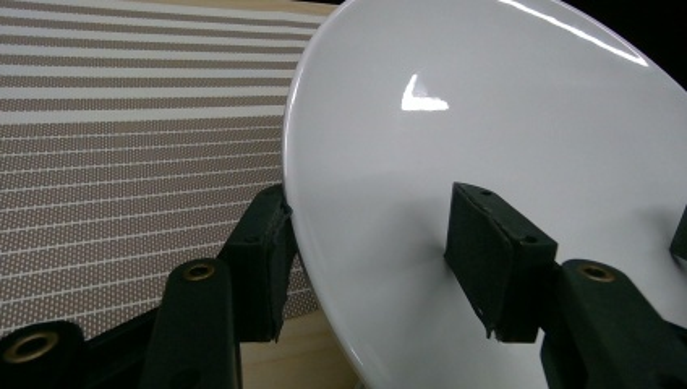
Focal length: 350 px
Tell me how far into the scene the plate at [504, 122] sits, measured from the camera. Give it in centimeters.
15.0cm
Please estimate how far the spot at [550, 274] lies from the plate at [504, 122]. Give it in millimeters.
96mm
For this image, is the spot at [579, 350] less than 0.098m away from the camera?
yes
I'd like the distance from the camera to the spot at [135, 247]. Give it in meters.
0.188m
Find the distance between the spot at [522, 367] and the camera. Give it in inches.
3.5in
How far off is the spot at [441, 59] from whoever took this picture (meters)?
0.150m
